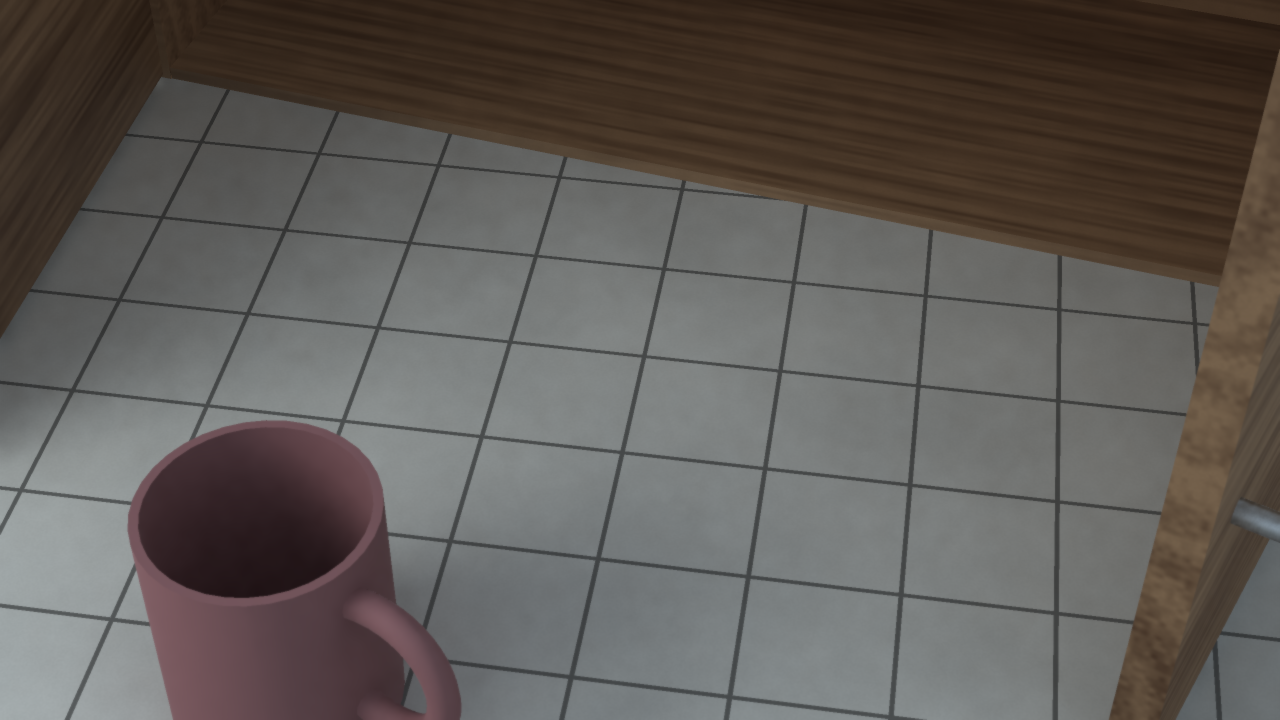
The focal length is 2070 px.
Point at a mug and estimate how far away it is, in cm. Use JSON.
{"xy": [267, 542], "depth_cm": 65.4}
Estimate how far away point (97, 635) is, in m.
0.667
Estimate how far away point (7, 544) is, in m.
0.696
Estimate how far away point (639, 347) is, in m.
0.769
